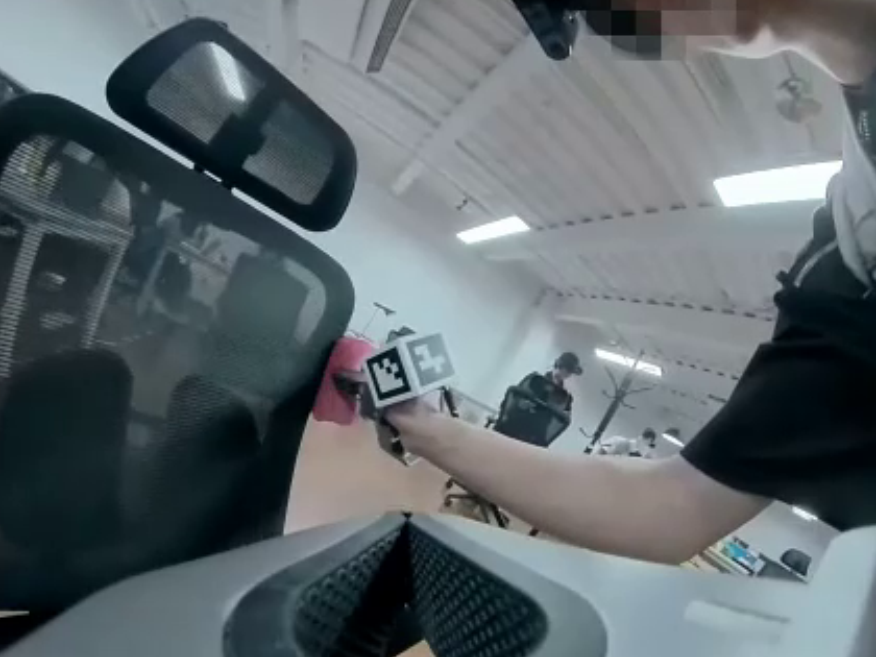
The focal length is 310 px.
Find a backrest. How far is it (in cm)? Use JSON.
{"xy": [528, 420], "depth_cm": 200.7}
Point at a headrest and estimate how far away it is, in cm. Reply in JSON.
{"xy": [263, 138], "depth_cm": 31.4}
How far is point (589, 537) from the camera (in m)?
0.246
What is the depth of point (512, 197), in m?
2.929
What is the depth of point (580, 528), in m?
0.251
